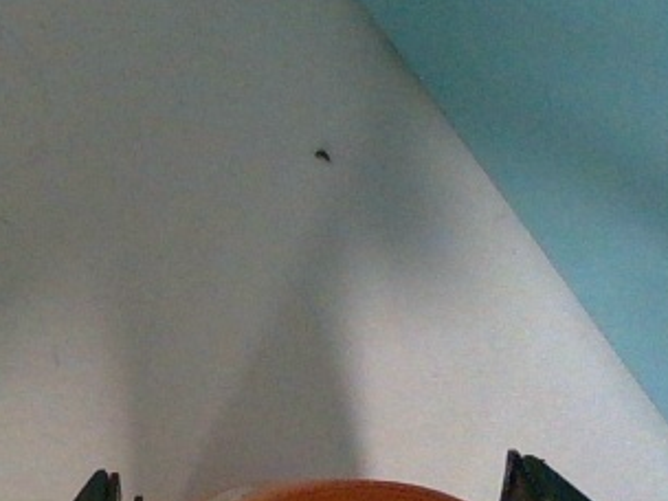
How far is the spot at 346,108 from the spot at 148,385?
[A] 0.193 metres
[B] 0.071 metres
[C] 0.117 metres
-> B
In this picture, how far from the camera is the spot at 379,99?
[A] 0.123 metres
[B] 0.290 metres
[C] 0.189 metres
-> C
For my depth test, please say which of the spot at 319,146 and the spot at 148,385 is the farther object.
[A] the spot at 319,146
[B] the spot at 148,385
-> A
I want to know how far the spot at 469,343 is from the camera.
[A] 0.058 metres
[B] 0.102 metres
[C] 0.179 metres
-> C
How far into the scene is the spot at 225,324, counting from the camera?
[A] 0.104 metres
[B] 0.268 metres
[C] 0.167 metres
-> C
